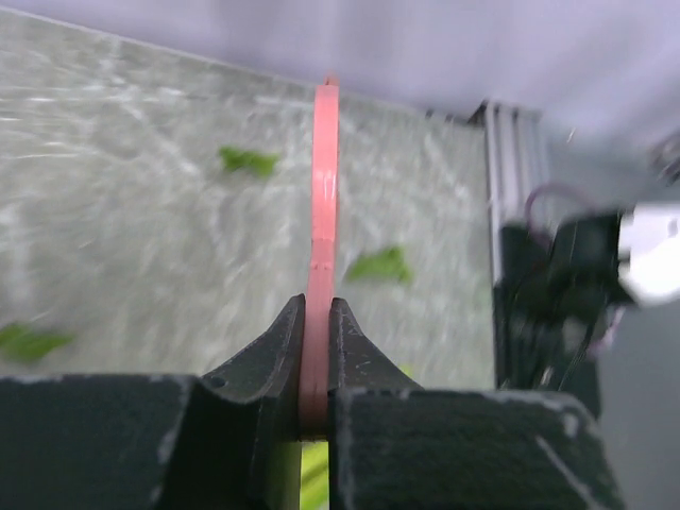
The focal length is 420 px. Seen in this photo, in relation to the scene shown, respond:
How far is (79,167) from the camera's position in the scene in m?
0.43

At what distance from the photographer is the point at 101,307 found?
382mm

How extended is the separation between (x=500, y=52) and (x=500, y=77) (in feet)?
0.13

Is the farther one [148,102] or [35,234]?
[148,102]

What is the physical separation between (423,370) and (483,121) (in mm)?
367

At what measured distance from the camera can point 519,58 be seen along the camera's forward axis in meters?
0.52

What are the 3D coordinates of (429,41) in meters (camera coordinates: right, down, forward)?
(0.113, -0.267, 0.511)

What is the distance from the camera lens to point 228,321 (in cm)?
40.3

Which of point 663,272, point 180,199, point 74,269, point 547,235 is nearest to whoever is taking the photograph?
point 663,272

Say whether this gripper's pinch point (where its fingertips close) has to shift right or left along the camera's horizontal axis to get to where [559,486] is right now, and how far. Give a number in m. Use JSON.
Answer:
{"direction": "right", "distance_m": 0.023}

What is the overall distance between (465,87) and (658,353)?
0.42m

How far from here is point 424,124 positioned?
555 millimetres

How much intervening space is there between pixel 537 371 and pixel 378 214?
24.4 centimetres

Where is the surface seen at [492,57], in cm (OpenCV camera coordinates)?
(19.6, -25.4, 52.4)

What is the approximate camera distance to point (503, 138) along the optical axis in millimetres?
575

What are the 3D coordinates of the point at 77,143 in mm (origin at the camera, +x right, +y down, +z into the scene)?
(-277, -120, 435)

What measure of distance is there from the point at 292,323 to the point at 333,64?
1.707 feet

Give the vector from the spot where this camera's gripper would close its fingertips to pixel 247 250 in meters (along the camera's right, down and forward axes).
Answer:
(-0.089, -0.026, 0.284)

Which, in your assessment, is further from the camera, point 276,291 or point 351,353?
point 276,291

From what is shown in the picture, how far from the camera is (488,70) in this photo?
1.781 feet

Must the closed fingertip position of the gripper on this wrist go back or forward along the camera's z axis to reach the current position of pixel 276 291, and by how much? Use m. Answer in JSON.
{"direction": "forward", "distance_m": 0.275}

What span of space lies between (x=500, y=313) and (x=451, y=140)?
23.9 centimetres

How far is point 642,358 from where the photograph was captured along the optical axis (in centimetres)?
49.0

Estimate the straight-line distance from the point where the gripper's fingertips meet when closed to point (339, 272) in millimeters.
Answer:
298

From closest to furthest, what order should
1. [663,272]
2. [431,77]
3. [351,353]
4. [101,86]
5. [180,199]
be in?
[351,353] → [663,272] → [180,199] → [101,86] → [431,77]

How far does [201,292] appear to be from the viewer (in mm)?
407

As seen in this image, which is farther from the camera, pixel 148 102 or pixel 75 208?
pixel 148 102
